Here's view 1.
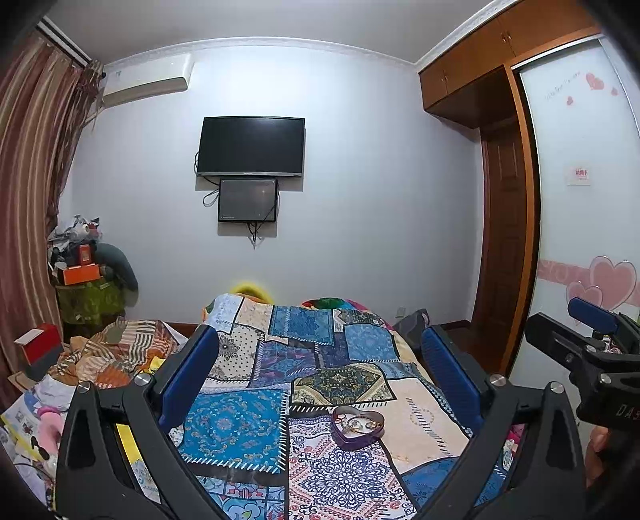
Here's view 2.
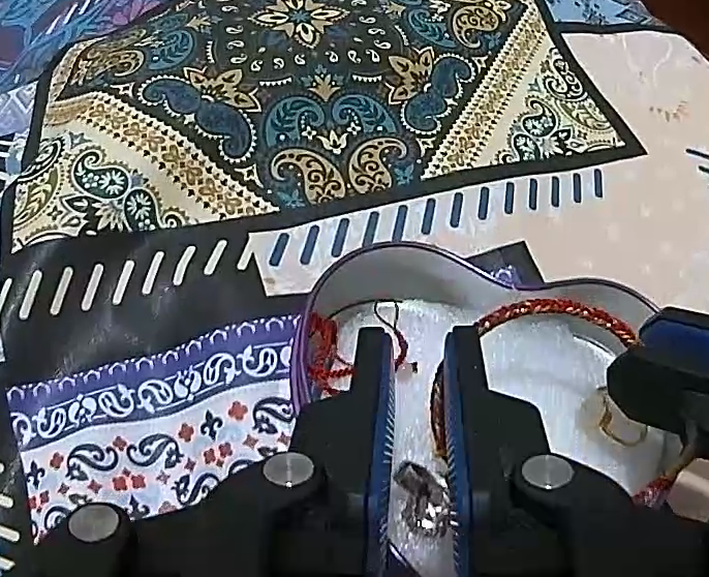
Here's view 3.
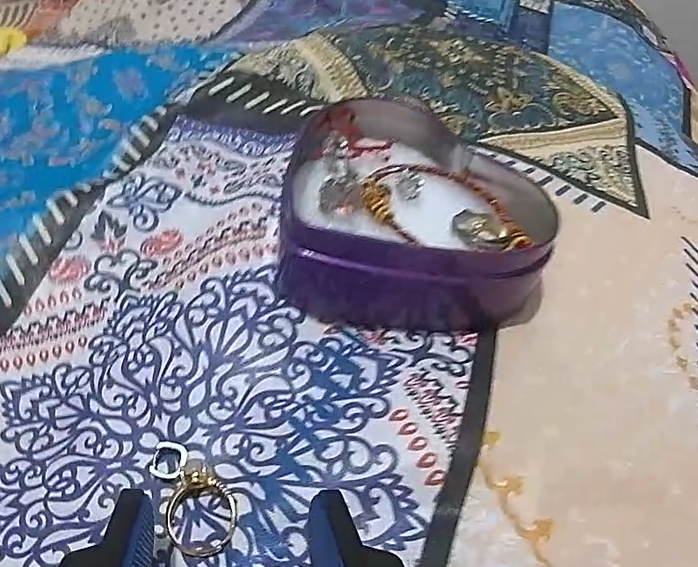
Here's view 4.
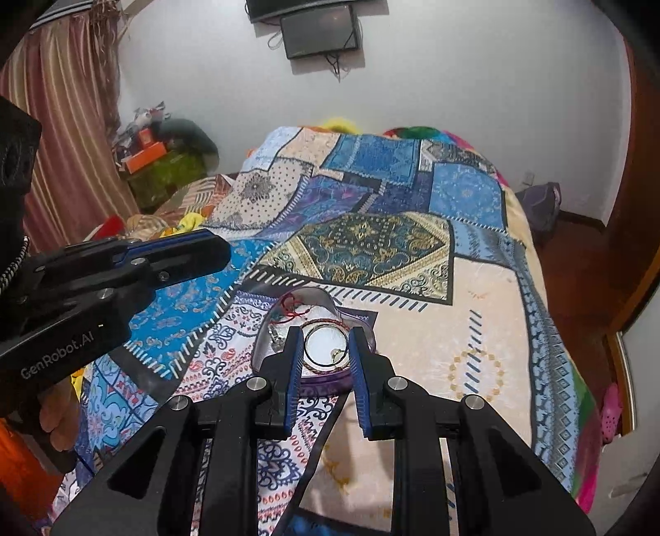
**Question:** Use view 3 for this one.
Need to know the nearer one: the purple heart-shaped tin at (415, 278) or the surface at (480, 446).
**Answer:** the surface at (480, 446)

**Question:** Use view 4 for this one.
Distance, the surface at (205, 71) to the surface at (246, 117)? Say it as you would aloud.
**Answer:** forty-nine centimetres

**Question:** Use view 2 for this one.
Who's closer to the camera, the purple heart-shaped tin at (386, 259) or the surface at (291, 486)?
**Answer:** the surface at (291, 486)

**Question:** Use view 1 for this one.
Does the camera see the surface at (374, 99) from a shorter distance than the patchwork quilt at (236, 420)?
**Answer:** no

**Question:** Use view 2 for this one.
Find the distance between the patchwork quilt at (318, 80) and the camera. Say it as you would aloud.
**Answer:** twenty-two centimetres

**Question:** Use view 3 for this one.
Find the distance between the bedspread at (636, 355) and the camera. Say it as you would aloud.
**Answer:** nineteen centimetres

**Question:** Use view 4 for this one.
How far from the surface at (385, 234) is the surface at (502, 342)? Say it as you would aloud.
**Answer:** nineteen centimetres

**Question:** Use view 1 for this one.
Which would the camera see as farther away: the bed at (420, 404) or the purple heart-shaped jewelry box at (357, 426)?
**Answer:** the bed

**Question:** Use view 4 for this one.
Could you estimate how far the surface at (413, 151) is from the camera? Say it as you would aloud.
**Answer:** sixty-three centimetres

